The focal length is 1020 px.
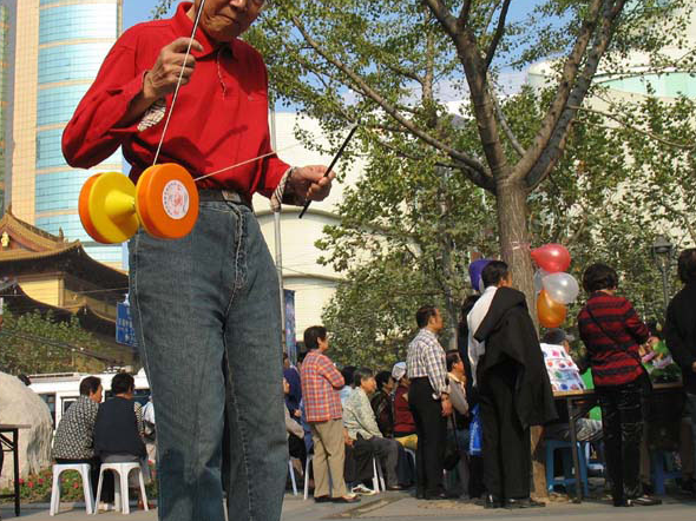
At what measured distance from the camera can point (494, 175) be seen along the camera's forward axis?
11.7 metres

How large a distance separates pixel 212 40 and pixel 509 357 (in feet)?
18.5

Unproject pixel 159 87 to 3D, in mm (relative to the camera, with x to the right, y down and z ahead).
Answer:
(-491, -451, 2642)

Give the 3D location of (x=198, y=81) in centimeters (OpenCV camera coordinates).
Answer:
(-44, -53, 298)

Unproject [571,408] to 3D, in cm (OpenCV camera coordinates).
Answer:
(189, 125, 871)

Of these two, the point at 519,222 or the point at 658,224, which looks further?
the point at 658,224

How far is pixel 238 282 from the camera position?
295cm

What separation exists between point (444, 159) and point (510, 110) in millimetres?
10646

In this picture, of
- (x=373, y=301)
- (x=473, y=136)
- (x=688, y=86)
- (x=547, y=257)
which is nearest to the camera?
(x=547, y=257)

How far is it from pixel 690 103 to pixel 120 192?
79.1ft

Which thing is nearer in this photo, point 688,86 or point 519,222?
point 519,222

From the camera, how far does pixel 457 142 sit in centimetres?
2489

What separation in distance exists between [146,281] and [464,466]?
831 centimetres

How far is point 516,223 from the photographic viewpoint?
11.4 metres

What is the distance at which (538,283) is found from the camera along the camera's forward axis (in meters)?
12.6

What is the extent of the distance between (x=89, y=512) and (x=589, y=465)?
5621 mm

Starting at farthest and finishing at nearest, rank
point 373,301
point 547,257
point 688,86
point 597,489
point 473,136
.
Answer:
1. point 688,86
2. point 373,301
3. point 473,136
4. point 547,257
5. point 597,489

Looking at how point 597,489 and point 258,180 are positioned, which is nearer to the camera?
point 258,180

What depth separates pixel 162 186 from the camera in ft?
8.33

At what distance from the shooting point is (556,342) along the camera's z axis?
11267 millimetres

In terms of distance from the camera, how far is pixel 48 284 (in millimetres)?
62103

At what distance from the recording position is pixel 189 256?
9.37 feet

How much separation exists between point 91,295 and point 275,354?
213 ft
